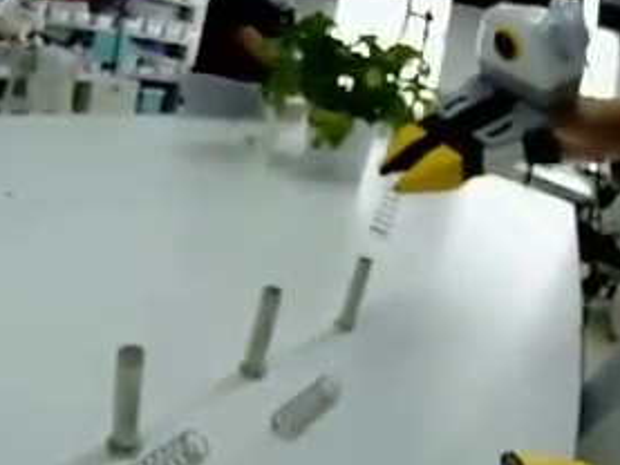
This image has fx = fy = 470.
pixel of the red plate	not in view
